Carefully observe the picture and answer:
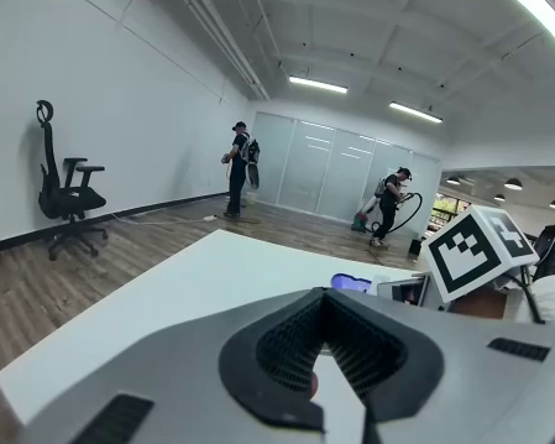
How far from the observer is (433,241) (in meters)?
0.129

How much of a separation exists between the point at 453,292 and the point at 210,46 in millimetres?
3989

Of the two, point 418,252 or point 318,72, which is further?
point 318,72

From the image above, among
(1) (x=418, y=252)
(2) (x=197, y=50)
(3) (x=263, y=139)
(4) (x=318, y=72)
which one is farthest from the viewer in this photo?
(3) (x=263, y=139)

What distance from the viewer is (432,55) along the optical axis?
172.3 cm

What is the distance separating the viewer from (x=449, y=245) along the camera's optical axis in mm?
111

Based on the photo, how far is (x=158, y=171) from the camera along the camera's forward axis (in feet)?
8.346

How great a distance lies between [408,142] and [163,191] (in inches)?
211.56

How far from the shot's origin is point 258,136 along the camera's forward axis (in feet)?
15.037

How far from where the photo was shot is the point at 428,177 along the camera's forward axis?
3755 millimetres

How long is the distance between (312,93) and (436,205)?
4548 mm

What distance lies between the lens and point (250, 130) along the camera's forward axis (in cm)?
458.5

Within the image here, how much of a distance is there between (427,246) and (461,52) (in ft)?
12.838

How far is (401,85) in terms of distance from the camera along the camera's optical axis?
8.718ft

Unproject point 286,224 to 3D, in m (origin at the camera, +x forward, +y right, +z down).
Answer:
(3.388, 0.152, 0.046)

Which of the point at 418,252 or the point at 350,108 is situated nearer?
the point at 418,252

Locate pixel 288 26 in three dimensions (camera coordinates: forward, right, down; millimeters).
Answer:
(2419, -9, -3598)

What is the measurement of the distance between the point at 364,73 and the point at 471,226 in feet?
14.196

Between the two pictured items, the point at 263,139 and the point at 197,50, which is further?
the point at 263,139

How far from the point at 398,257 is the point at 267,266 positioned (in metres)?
2.988

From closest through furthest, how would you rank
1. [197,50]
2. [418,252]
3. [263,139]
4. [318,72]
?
1. [197,50]
2. [418,252]
3. [318,72]
4. [263,139]

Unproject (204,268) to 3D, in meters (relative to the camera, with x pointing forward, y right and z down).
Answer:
(0.395, -0.154, 0.099)

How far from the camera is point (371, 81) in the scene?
125.05 inches
